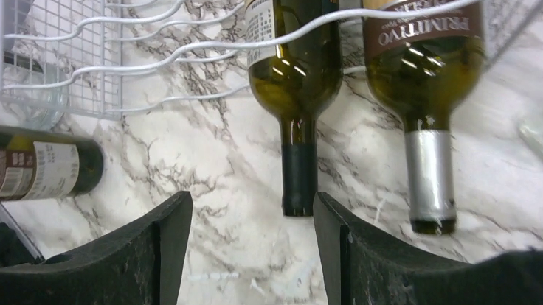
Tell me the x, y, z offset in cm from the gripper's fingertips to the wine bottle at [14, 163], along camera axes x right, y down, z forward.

(-22.2, -1.4, 13.8)

